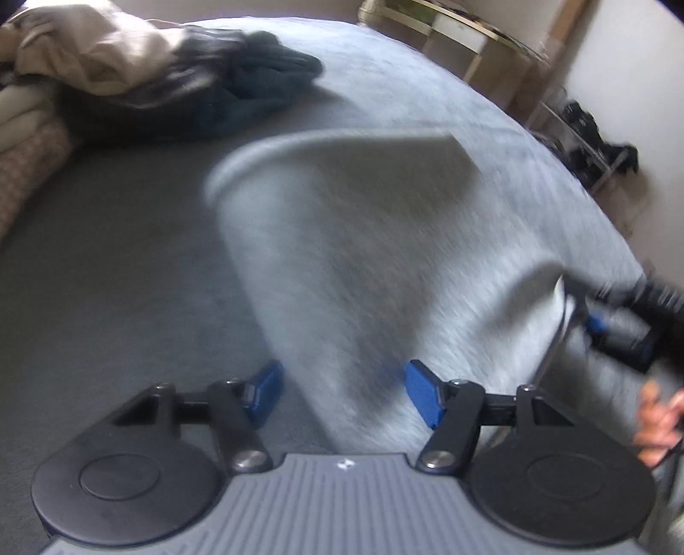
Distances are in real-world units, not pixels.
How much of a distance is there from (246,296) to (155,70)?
239mm

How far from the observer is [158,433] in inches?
2.50

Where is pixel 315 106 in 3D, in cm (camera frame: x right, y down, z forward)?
(-3.6, -26.1, 37.8)

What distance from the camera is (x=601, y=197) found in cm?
115.6

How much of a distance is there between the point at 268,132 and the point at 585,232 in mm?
526

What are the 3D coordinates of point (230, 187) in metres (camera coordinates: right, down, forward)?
(-0.066, -0.066, 0.173)

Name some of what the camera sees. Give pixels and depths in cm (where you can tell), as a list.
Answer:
- shelf (470, 38): 95.9 cm
- light grey garment (351, 222)
- grey bed (107, 299): 18.3 cm
- dark garment (256, 81): 29.4 cm

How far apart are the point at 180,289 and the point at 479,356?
7.90 inches

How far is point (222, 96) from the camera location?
25.9cm

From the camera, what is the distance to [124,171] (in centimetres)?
24.6

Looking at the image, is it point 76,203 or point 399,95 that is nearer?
point 76,203

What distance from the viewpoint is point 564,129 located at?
3.637ft

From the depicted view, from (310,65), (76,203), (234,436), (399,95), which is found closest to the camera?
(234,436)

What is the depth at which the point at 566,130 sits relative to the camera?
110.3 centimetres

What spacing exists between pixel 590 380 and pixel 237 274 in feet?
1.18

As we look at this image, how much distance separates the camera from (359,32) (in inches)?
29.17

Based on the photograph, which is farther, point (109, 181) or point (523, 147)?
point (523, 147)

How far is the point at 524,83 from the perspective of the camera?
1147mm
